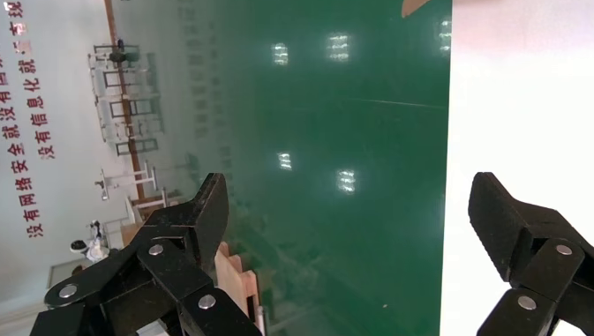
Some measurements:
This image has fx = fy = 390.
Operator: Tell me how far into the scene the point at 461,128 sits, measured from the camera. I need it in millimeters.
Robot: ~331 millimeters
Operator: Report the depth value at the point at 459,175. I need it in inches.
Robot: ~13.5 inches
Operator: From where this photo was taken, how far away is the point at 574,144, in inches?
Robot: ~9.9 inches
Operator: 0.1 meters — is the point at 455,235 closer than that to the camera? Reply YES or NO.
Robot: NO
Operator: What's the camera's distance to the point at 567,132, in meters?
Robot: ~0.254 meters
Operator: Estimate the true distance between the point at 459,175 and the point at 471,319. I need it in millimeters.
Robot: ~146 millimeters
